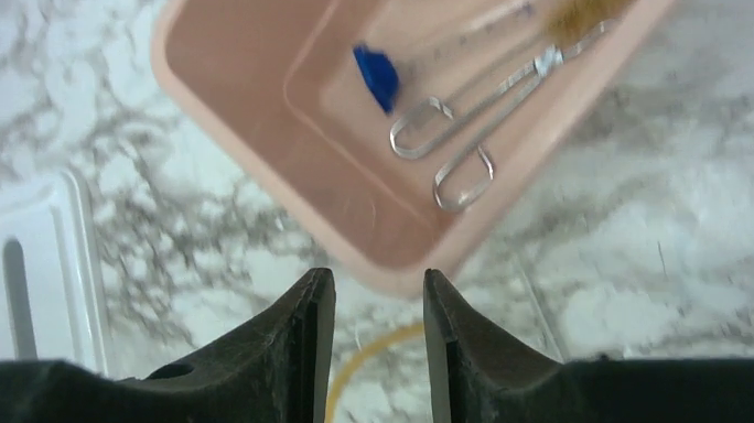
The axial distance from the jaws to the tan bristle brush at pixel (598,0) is 211 millimeters.
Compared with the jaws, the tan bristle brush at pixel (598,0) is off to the right.
